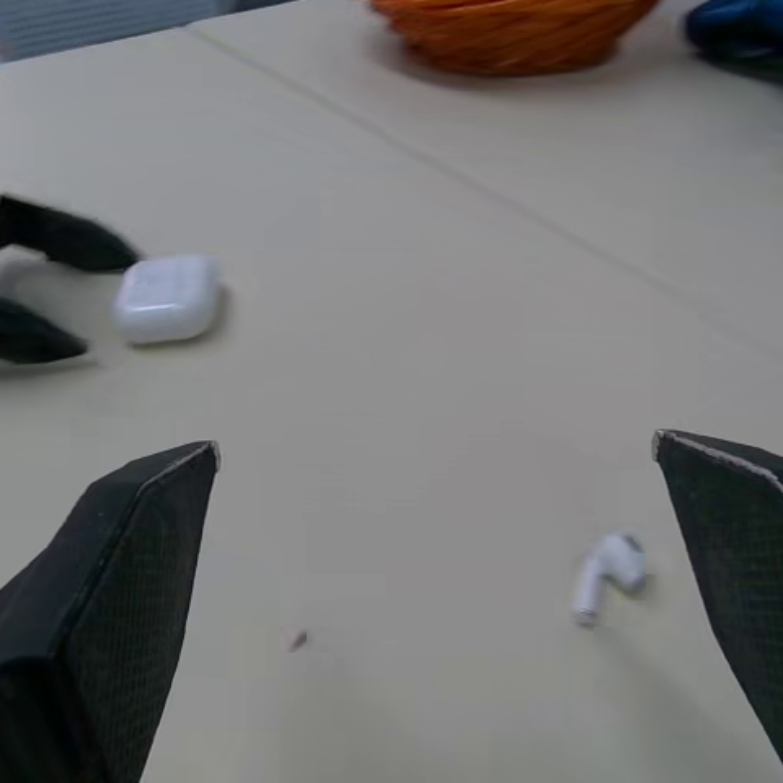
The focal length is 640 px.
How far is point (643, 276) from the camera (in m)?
0.293
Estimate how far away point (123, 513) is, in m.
0.071
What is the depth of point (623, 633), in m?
0.168
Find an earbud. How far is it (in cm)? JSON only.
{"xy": [610, 571], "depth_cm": 18.1}
